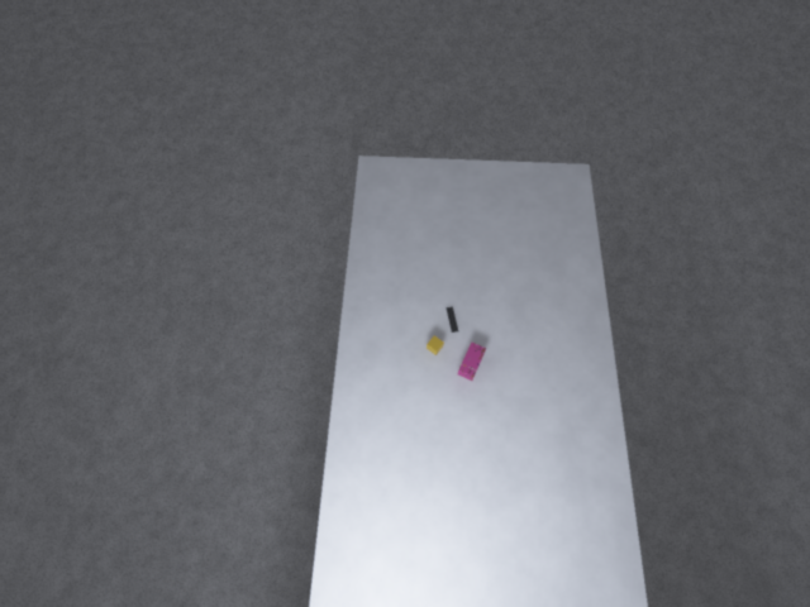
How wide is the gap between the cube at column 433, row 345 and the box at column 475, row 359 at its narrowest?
Around 2 inches

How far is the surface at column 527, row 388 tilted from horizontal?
Around 0 degrees

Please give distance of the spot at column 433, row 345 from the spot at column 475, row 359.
Around 4 inches

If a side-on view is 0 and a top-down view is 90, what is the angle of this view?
Around 65 degrees

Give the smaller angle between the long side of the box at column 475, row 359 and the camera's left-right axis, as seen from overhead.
Around 64 degrees

